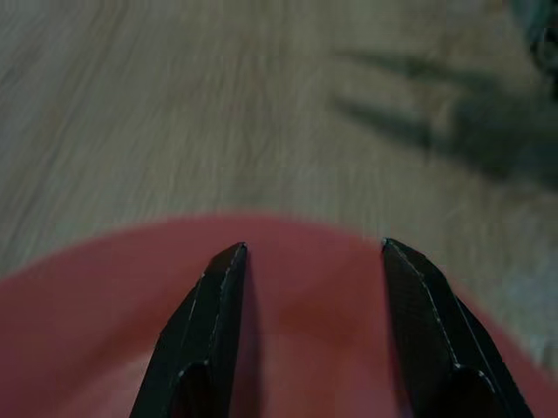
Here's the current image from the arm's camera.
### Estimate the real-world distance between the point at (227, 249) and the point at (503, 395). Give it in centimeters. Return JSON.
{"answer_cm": 7.4}

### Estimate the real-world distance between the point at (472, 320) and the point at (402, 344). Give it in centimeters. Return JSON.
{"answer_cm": 2.1}

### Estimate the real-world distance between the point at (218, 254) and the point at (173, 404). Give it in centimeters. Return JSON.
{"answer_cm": 4.2}

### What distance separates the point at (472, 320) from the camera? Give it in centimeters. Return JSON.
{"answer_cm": 7.6}

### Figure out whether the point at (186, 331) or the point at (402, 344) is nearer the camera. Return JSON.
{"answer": "point at (186, 331)"}

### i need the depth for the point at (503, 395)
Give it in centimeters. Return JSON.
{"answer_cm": 6.4}

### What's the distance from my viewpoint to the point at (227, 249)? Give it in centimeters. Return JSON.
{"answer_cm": 10.6}

